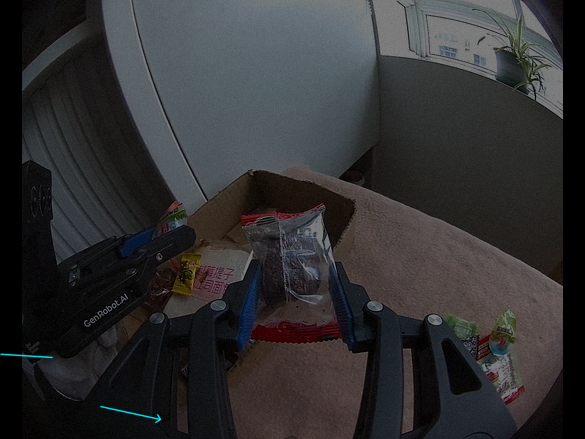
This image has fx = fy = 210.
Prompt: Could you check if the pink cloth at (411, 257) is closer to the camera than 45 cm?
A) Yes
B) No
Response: A

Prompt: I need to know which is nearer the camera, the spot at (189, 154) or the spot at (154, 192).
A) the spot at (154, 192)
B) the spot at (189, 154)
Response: B

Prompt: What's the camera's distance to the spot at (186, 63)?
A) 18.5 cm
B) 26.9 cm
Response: A

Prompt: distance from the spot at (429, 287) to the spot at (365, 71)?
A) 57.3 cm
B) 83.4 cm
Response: A

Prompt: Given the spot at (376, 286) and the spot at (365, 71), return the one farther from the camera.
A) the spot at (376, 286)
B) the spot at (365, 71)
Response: B

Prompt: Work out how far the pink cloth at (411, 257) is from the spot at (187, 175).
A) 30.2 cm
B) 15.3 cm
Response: A

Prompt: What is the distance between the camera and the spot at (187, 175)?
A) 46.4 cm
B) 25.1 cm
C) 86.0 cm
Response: B

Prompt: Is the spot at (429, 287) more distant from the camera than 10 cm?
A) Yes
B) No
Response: A

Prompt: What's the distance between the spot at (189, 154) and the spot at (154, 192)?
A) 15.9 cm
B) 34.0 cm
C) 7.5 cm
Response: A

